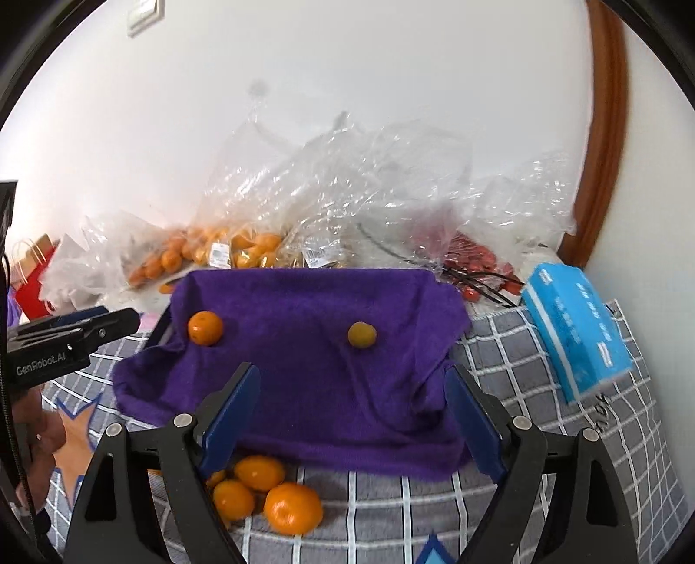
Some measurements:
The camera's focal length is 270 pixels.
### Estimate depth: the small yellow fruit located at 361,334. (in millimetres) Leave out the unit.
258

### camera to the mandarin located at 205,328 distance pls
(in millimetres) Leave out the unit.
261

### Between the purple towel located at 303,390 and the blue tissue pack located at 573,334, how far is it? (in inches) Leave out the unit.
10.6

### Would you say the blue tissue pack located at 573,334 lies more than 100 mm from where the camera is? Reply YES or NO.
YES

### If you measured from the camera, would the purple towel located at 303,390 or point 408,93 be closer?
purple towel located at 303,390

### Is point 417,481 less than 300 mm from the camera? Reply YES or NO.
YES

